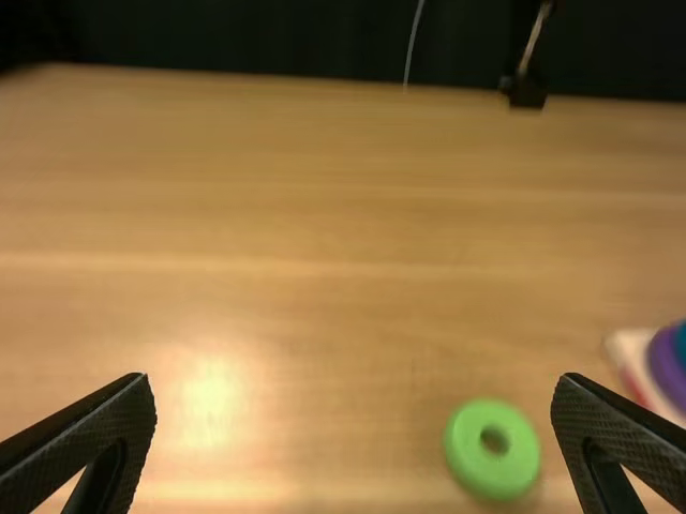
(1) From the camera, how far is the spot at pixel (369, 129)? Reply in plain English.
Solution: The z-distance from the camera to the spot at pixel (369, 129) is 19.6 inches.
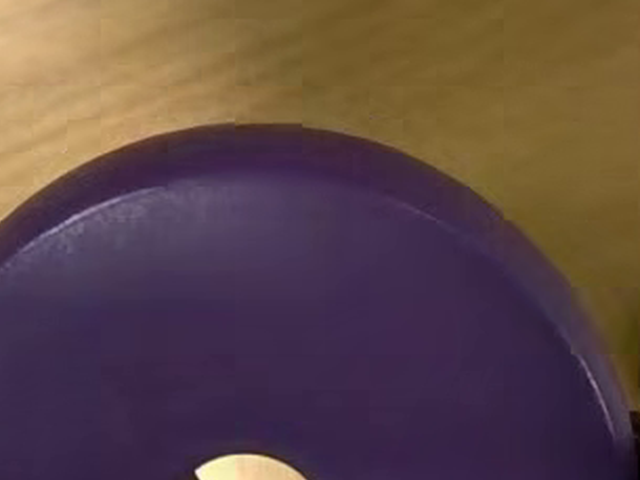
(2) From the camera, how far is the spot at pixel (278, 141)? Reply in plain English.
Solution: The z-distance from the camera to the spot at pixel (278, 141) is 3.2 inches.
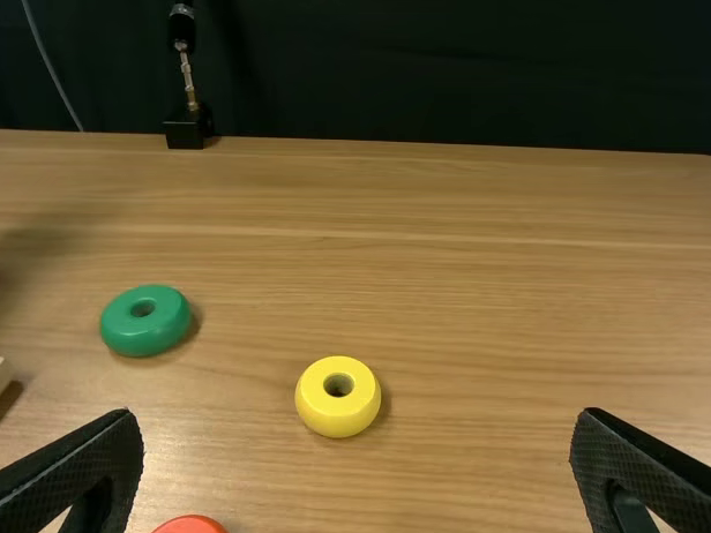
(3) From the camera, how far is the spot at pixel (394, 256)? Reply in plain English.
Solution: The z-distance from the camera to the spot at pixel (394, 256) is 15.3 inches.
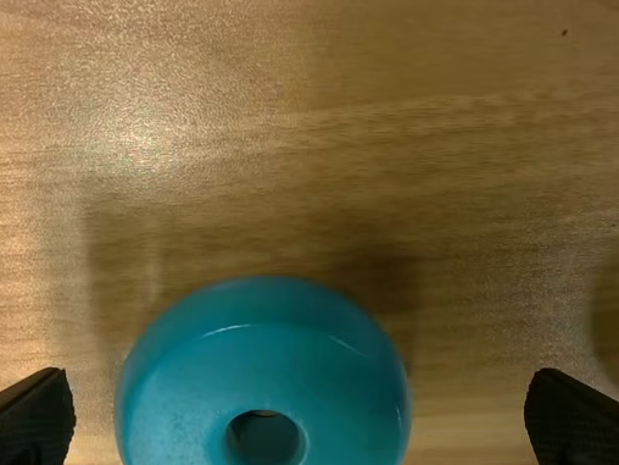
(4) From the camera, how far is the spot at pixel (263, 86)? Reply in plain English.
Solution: The z-distance from the camera to the spot at pixel (263, 86) is 3.6 inches.
